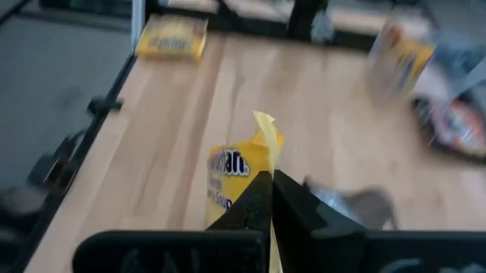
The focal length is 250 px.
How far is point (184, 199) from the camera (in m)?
0.38
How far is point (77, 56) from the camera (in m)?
1.70
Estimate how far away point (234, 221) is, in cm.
6.2
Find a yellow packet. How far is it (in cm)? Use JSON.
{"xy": [172, 37], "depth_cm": 53.3}
